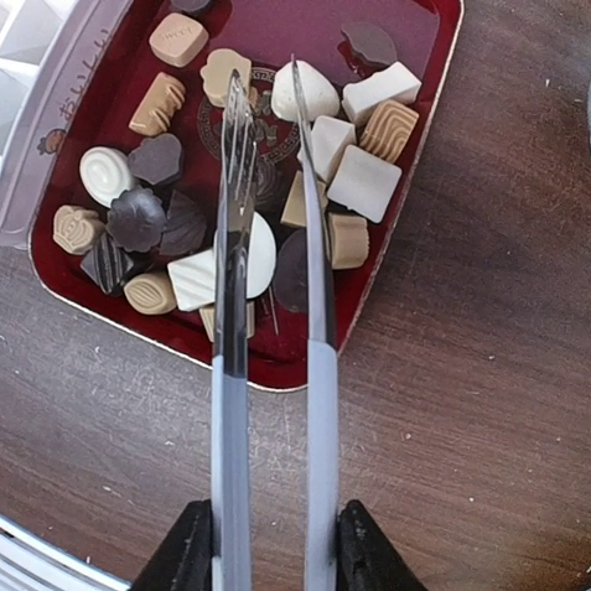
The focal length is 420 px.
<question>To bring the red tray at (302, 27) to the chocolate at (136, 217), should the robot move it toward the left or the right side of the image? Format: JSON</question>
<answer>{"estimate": "left"}</answer>
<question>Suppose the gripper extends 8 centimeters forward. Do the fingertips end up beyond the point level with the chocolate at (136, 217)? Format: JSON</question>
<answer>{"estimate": false}</answer>
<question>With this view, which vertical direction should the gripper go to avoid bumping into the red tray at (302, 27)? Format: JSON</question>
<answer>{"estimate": "down"}</answer>
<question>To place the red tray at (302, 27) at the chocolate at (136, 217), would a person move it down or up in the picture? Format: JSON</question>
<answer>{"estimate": "down"}</answer>
